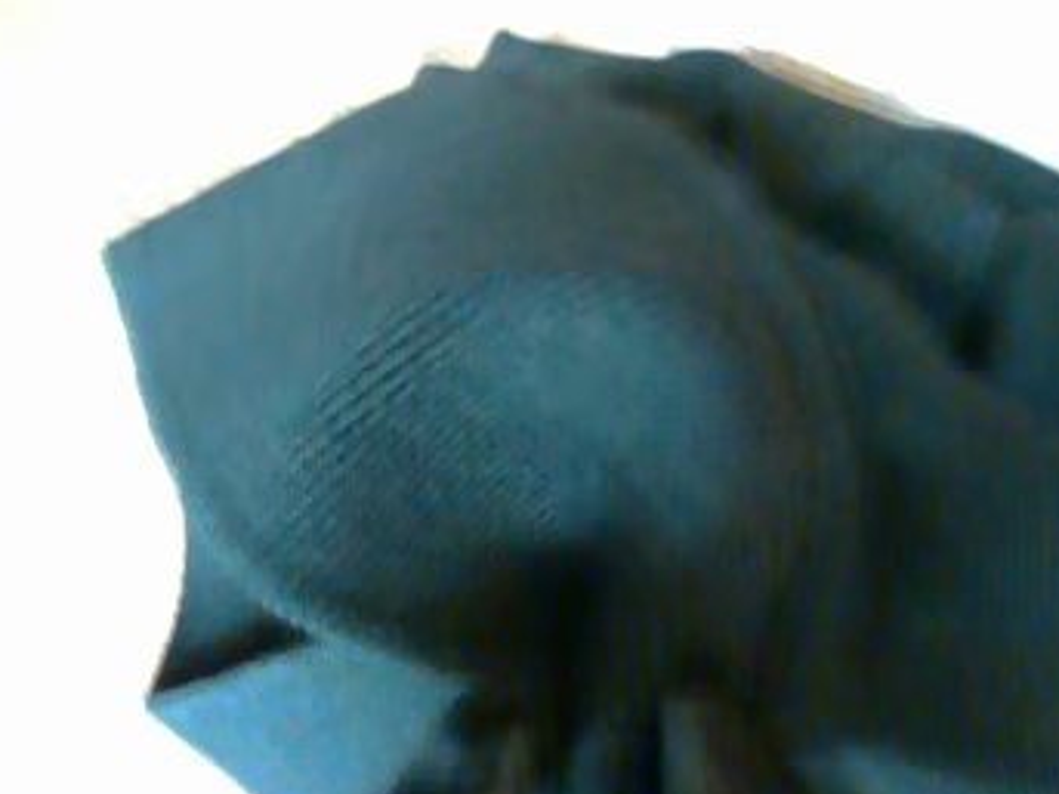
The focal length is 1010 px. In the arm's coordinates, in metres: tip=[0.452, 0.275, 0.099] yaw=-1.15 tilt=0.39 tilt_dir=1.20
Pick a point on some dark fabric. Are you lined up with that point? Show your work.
Dark fabric: at (702, 406)
Going straight down, the gripper lands at: (752, 429)
Gap right in the image ≈ 0.007 m, after correcting for the viewing angle (in raw pixels, the point is left of the landing spot)
Gap up in the image ≈ 0.025 m
Image right, in the arm's axes = (cos(yaw), sin(yaw)) = (cos(-1.15), sin(-1.15)) = (0.408, -0.913)
Image up, in the arm's axes = (-sin(yaw), cos(yaw)) = (0.913, 0.408)
Move = gap right · image right + gap up · image up = 0.007 · (0.408, -0.913) + 0.025 · (0.913, 0.408) = (0.026, 0.004) m
New position = tip + move = (0.452, 0.275) + (0.026, 0.004) = (0.478, 0.279) m
Distance to move = √(0.026² + 0.004²) = 0.026 m
Lined up (within 0.02 m)? 0.026 ≥ 0.02, so no
